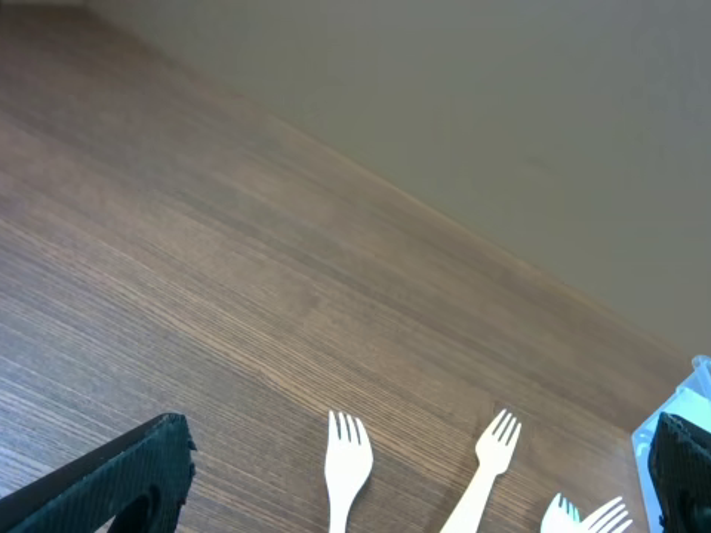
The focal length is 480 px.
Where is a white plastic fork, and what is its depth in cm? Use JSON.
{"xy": [348, 467], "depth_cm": 26.7}
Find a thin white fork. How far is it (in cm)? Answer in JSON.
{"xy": [611, 508], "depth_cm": 33.8}
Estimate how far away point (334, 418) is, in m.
0.297
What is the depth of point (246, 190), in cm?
45.7
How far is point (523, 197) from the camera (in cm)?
59.3
